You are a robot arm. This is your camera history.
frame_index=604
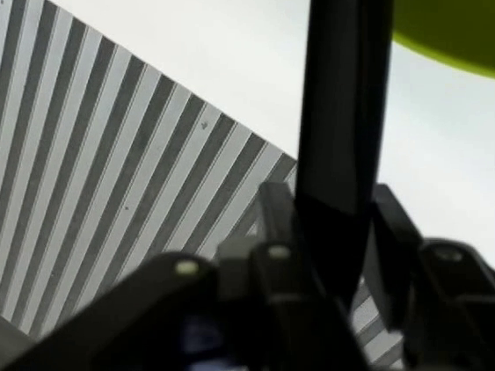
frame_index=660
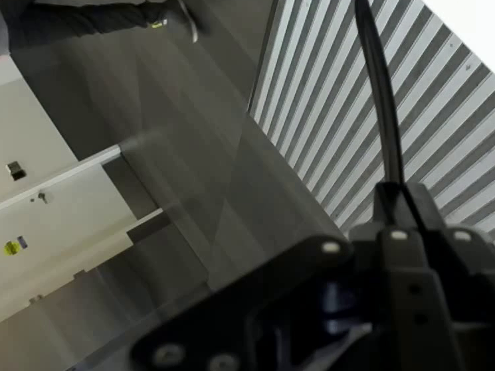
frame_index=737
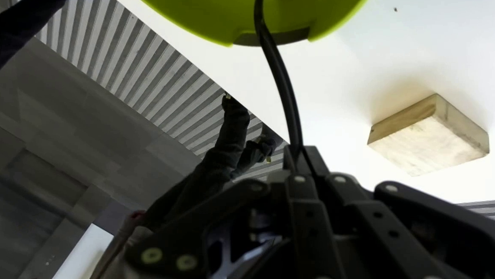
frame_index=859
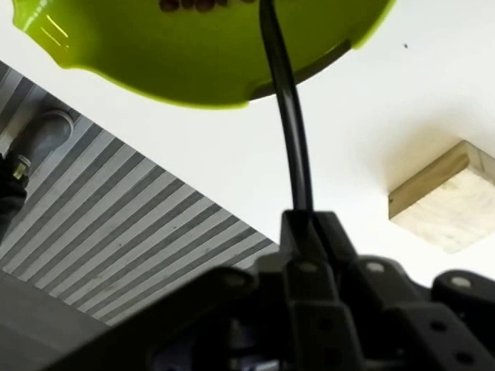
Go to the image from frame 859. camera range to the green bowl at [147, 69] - 28.7 cm
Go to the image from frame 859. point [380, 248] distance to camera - 47.2 cm
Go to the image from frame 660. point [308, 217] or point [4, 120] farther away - point [4, 120]
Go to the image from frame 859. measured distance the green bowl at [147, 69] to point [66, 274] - 205.1 cm
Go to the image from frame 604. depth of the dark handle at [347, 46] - 13.3 cm
